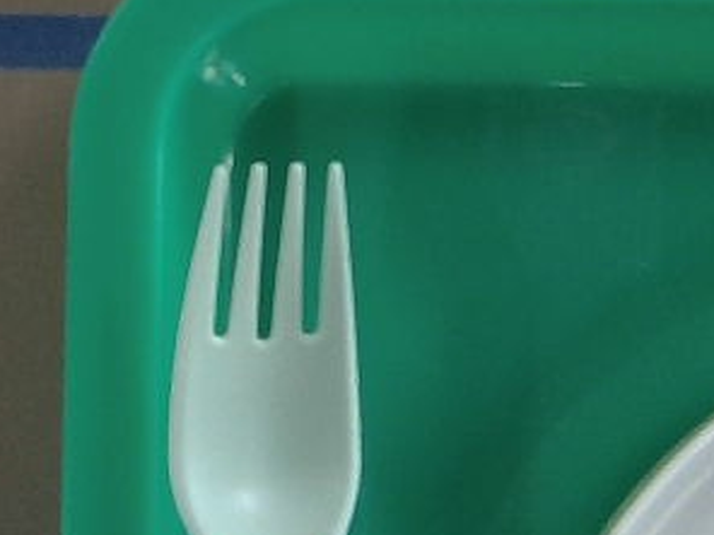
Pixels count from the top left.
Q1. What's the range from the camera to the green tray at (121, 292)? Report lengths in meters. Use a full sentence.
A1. The green tray at (121, 292) is at a depth of 0.164 meters.

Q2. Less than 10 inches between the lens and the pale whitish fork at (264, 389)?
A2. yep

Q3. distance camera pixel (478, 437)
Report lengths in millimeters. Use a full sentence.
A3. Pixel (478, 437) is at a depth of 201 millimeters.

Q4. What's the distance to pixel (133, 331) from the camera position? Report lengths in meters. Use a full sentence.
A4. Pixel (133, 331) appears at a camera distance of 0.165 meters.

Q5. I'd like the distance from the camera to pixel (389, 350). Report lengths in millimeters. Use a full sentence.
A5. Seen from the camera, pixel (389, 350) lies at a depth of 198 millimeters.

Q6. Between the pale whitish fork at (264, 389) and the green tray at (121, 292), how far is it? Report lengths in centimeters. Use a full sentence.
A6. The pale whitish fork at (264, 389) lies at a distance from the green tray at (121, 292) of about 2.5 centimeters.

